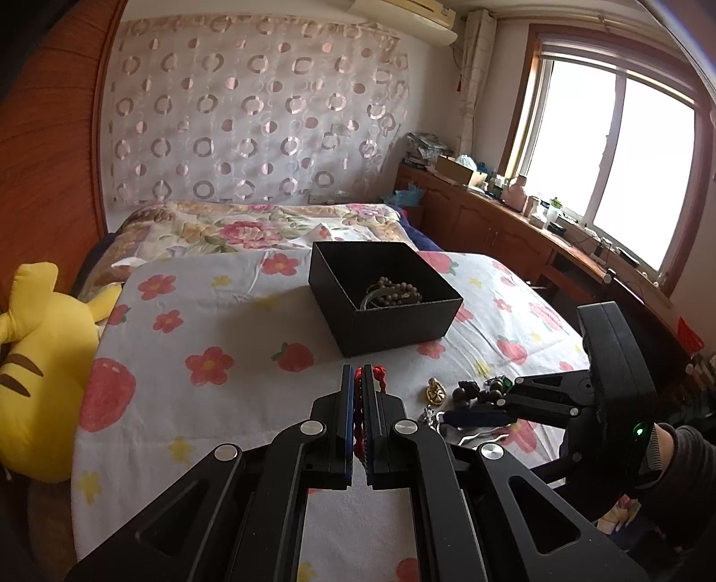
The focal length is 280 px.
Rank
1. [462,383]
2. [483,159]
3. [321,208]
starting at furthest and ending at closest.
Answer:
[483,159]
[321,208]
[462,383]

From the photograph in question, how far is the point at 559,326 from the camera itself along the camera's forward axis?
1.280 ft

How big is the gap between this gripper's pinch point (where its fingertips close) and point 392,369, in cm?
13.0

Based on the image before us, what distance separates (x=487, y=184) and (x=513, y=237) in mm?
621

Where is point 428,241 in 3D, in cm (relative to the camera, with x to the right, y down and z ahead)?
(34.0, -30.2, 127.6)

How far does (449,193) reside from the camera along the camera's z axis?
1726 millimetres

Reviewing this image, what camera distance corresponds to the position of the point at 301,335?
26.7 cm

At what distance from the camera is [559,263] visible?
44.99 inches

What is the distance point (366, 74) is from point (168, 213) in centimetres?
170.5

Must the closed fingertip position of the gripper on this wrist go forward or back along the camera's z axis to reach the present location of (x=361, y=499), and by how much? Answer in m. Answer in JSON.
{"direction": "forward", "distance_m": 0.020}

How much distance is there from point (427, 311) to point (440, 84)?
251.5 cm

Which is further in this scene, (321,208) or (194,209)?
(321,208)

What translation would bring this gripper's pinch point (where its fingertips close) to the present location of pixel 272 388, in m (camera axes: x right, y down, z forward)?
(-0.069, 0.034, 0.080)

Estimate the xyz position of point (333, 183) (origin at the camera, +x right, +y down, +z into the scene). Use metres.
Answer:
(-0.193, -0.958, 2.027)

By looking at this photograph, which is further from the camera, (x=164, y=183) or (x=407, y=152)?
(x=407, y=152)

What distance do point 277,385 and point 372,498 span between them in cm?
11.7

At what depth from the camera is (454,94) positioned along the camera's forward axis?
1781 millimetres

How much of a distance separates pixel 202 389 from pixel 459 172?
1953 millimetres

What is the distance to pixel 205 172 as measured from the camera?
1.570 m

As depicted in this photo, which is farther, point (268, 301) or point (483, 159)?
point (483, 159)

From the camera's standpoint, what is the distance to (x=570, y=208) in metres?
1.378

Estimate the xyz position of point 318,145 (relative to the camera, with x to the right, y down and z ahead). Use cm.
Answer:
(-29.0, -118.9, 180.6)

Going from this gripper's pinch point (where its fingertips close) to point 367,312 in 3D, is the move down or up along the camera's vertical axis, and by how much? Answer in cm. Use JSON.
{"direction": "up", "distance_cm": 2.9}

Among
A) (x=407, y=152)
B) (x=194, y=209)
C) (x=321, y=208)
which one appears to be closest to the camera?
(x=194, y=209)

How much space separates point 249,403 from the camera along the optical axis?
194mm

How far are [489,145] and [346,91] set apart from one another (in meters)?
1.184

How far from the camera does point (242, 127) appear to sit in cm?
148.9
